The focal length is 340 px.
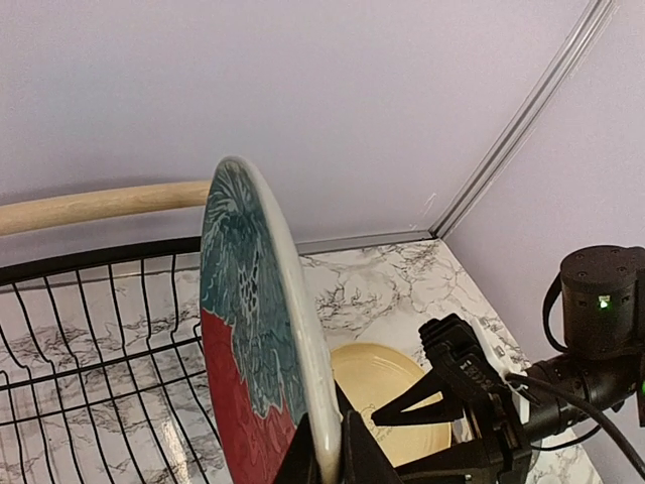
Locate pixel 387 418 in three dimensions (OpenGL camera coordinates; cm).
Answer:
(4.7, -13.5, -24.6)

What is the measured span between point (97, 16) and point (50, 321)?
30.7cm

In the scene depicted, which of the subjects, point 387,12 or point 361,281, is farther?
point 361,281

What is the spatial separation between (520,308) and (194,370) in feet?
1.99

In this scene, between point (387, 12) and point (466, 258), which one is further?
point (466, 258)

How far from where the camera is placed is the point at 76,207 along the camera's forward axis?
182mm

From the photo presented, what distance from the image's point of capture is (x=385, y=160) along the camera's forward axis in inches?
19.50

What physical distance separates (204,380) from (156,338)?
71mm

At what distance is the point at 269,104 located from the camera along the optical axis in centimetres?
33.4

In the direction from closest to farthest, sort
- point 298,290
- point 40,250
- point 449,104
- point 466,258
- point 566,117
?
1. point 298,290
2. point 40,250
3. point 449,104
4. point 566,117
5. point 466,258

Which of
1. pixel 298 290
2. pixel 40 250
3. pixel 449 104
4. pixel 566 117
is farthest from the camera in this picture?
pixel 566 117

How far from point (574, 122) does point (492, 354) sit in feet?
1.88

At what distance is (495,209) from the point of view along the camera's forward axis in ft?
2.13

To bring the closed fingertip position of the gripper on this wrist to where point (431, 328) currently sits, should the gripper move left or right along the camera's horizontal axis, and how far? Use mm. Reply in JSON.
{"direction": "right", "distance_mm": 54}

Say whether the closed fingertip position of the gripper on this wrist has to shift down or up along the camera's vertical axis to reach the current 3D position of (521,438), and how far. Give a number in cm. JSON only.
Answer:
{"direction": "down", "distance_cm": 6.2}

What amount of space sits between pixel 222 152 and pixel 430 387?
1.011 feet

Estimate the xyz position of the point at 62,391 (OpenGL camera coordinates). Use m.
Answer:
(-0.263, -0.141, -0.246)

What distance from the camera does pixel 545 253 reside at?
1.860 ft

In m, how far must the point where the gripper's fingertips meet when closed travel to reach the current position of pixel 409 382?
0.36

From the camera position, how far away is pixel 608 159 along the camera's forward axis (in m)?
0.45

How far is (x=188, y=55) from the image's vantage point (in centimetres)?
25.3

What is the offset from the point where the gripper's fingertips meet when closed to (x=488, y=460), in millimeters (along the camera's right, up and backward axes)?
(94, -73, -68)

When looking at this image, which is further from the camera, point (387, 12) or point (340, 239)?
point (340, 239)

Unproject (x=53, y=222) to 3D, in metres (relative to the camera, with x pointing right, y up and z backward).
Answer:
(-0.183, 0.018, -0.175)

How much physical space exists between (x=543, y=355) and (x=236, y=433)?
25.08 inches

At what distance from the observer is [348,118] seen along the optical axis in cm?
40.0

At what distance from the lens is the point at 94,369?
27.7 cm
